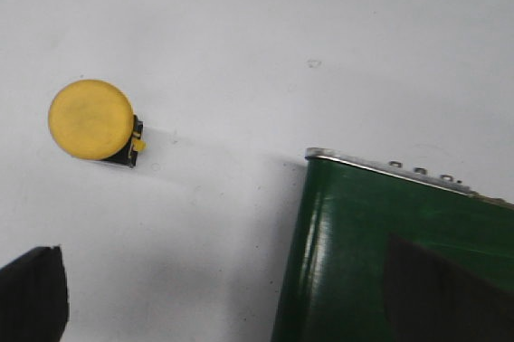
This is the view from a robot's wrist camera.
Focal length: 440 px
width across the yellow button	3.8 centimetres
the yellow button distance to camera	20.5 centimetres
